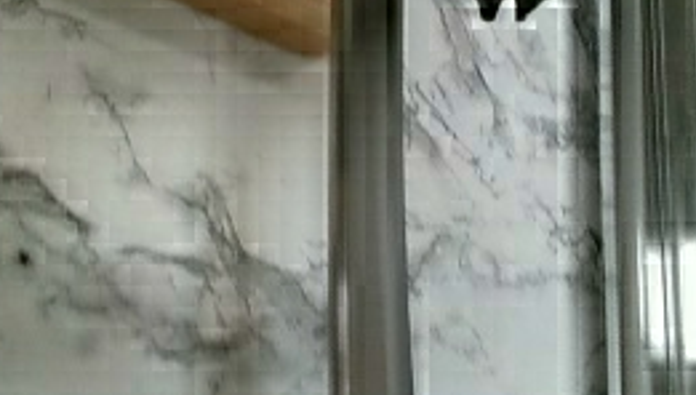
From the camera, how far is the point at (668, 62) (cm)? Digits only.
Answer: 31.8
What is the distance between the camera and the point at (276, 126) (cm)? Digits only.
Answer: 25.9
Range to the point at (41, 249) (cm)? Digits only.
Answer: 21.5
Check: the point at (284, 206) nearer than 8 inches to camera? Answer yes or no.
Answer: No
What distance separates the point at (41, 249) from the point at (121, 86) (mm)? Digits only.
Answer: 49
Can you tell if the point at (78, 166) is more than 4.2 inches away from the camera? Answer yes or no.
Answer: Yes
